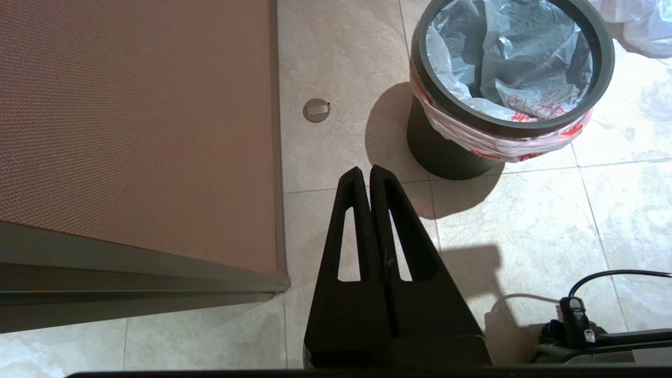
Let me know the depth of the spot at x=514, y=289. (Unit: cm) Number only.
63.0
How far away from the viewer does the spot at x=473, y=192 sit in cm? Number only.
68.1
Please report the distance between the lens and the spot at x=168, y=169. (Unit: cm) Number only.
27.5
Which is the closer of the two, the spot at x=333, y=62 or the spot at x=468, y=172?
spot at x=468, y=172
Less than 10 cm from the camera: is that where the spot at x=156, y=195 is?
no
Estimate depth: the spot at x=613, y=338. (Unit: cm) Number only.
38.8
